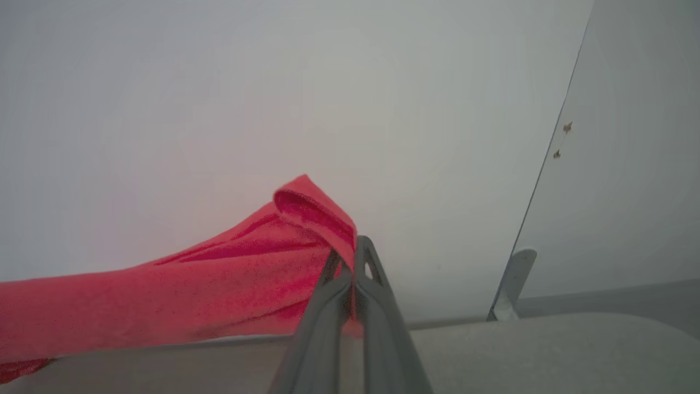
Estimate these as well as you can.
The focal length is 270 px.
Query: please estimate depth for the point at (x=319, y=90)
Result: about 24.0 centimetres
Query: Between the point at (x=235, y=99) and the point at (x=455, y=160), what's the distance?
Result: about 22.6 centimetres
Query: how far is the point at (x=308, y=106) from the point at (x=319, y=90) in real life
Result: about 1.8 centimetres
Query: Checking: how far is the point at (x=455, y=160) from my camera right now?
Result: about 28.8 centimetres
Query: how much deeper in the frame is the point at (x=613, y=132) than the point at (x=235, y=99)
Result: about 7.9 centimetres
